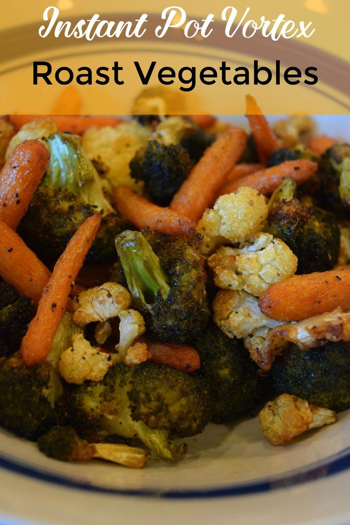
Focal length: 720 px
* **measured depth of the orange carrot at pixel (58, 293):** 25 centimetres.
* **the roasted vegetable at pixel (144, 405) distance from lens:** 24 centimetres.
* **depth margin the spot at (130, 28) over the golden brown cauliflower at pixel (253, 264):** 11 centimetres.
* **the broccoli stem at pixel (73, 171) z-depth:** 28 centimetres.
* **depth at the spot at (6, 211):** 26 centimetres.
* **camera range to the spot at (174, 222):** 27 centimetres.
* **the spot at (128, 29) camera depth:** 37 centimetres.
